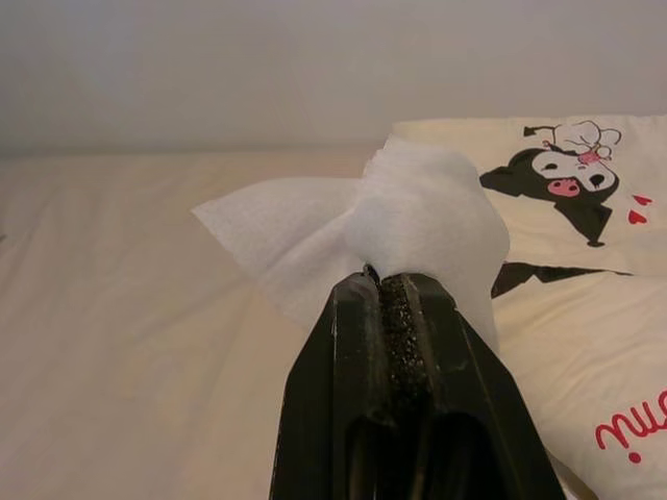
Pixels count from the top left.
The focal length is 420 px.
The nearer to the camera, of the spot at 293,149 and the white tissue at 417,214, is the white tissue at 417,214.
